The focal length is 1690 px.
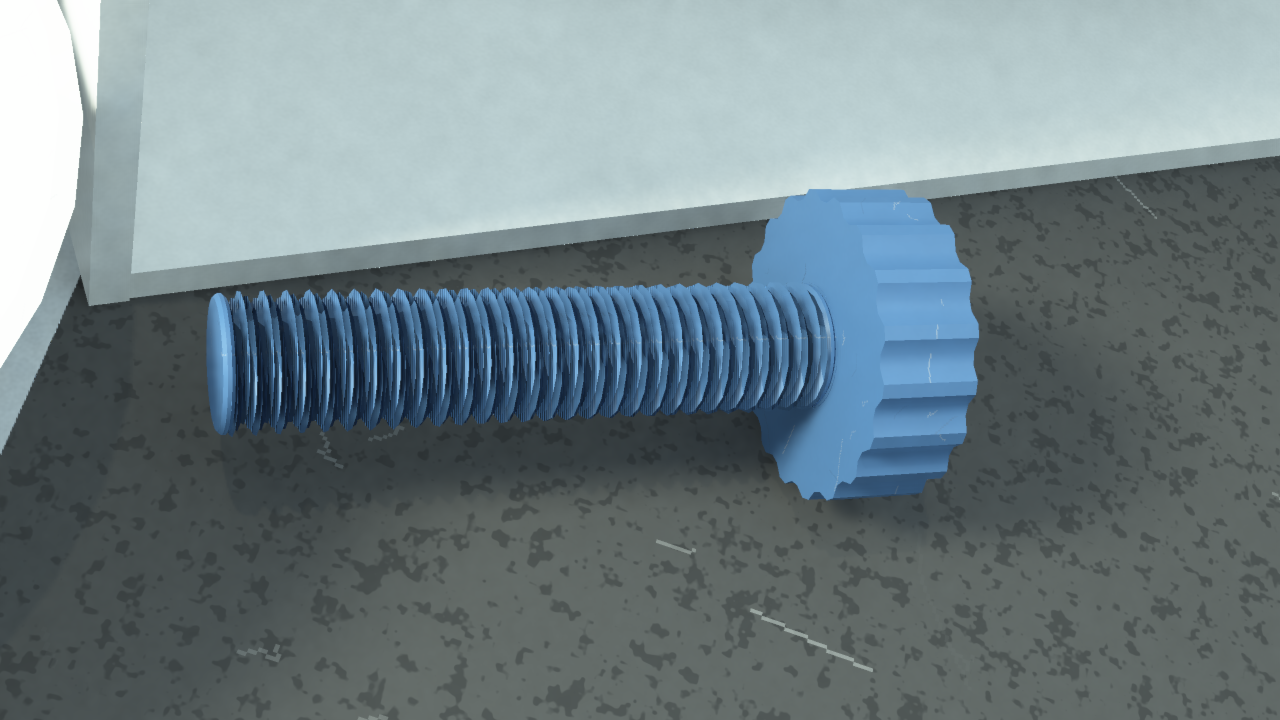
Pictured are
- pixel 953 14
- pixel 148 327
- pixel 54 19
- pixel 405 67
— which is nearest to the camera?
pixel 54 19

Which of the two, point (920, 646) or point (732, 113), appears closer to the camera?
point (920, 646)

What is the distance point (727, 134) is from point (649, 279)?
0.04m

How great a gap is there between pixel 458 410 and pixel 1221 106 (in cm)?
20.1

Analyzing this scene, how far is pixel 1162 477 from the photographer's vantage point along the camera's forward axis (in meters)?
0.30

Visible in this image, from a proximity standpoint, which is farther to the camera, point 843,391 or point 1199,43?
point 1199,43

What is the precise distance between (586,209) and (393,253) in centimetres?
3.5

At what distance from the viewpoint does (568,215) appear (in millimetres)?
287

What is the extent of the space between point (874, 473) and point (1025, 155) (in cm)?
10.7

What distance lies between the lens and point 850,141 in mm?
319

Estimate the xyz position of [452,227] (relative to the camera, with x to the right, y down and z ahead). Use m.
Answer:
(-0.031, -0.022, 0.279)

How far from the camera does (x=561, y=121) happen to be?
300 mm

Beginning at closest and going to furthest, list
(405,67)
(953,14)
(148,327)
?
(148,327), (405,67), (953,14)

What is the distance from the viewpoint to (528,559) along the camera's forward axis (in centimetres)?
25.2

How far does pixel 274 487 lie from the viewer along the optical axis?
0.25m

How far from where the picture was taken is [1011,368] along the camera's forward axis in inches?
11.96

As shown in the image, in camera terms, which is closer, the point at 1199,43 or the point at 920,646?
the point at 920,646

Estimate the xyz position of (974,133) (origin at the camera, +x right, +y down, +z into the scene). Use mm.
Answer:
(65, -44, 330)

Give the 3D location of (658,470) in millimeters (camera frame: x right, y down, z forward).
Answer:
(3, 18, 269)

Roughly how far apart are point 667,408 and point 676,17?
0.10 m

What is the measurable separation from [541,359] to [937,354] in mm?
57

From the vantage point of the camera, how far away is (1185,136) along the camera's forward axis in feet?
1.14

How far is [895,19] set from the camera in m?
0.34
